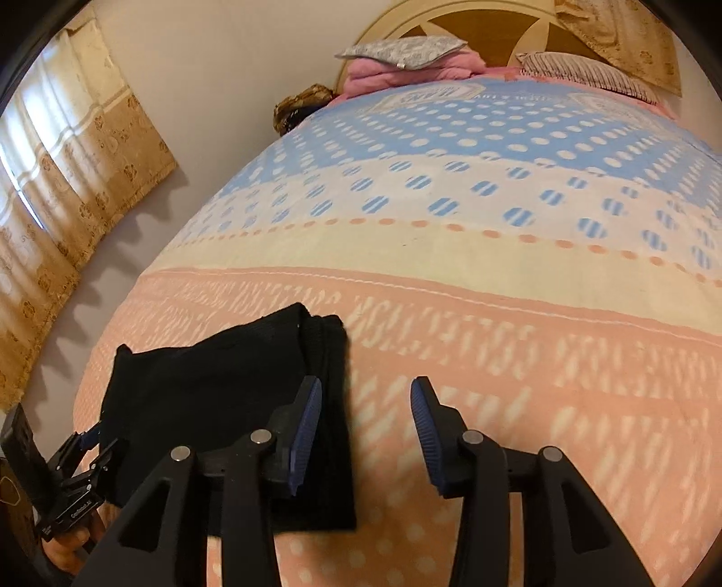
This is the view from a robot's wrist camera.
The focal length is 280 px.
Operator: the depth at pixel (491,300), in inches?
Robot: 6.5 in.
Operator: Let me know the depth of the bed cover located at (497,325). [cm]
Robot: 15.3 cm.
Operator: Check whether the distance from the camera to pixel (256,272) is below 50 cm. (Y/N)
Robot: Y.
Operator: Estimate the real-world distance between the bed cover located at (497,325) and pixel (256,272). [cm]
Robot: 23.4 cm.
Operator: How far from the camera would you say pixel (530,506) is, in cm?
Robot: 5.4 cm.
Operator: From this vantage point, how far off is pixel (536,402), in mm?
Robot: 118 mm.
